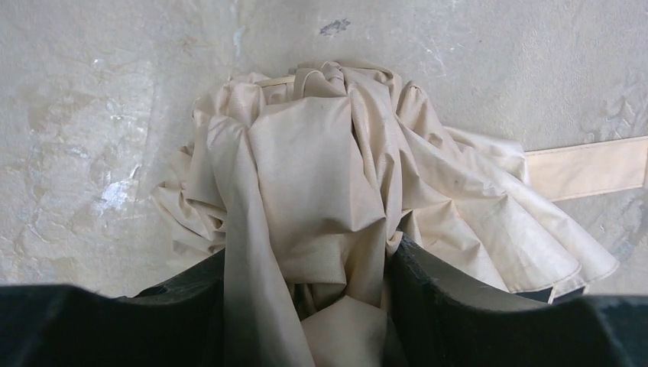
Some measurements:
* **camera-to-pale strap near [584, 168] distance:** 17.8 cm
* **farthest of the spot at pixel [600, 225] and the spot at pixel [532, 87]:** The spot at pixel [600, 225]
* **greater camera distance (the spot at pixel [416, 122], the spot at pixel [350, 318]):** The spot at pixel [416, 122]
* **distance camera to the spot at pixel [97, 20]:** 12.4 cm
* **camera depth of the spot at pixel [405, 56]:** 14.7 cm
* **the spot at pixel [465, 154] z distance from camera:** 15.0 cm
* **direct distance the spot at pixel [350, 318]–the pale strap near [584, 168]:** 16.9 cm
